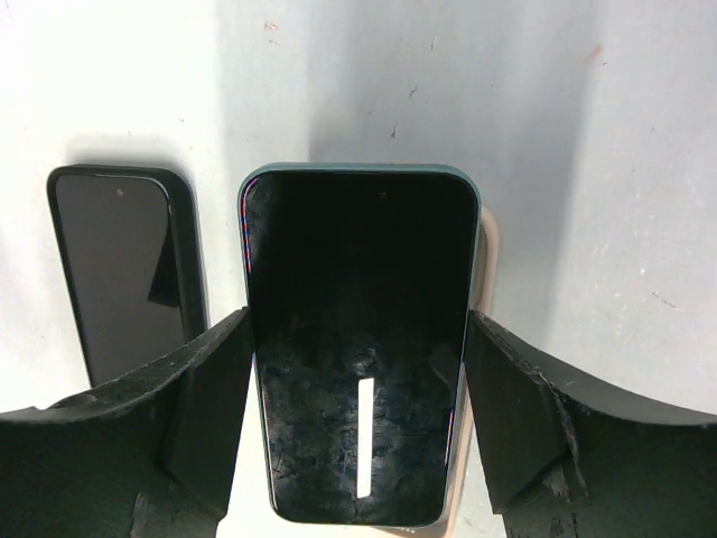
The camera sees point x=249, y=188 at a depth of 5 inches.
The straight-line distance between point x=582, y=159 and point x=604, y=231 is 1 inch.
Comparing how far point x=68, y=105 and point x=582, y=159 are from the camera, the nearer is point x=582, y=159.
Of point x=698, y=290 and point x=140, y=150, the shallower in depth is point x=698, y=290.
